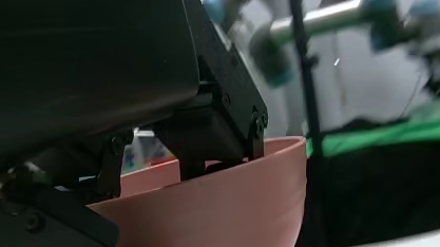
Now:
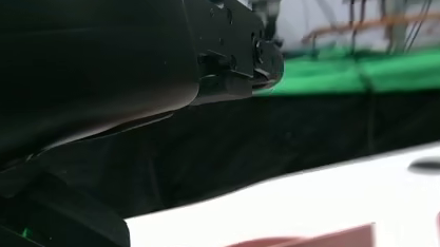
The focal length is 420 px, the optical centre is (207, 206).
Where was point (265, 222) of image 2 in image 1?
out of view
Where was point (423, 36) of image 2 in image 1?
out of view
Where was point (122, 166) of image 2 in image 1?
hidden
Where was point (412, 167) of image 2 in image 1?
out of view
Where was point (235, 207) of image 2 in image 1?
out of view
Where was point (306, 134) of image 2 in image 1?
out of view
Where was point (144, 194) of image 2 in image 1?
out of view
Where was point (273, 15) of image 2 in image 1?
out of view
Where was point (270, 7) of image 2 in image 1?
out of view
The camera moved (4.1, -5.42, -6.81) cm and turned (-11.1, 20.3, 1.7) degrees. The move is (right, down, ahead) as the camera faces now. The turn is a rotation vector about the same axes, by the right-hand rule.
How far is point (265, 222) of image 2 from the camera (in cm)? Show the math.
In image 1: out of view, so can't triangulate
Depth ≈ 48.4 cm
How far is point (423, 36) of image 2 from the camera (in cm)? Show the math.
In image 1: out of view, so can't triangulate
Depth ≈ 127.4 cm
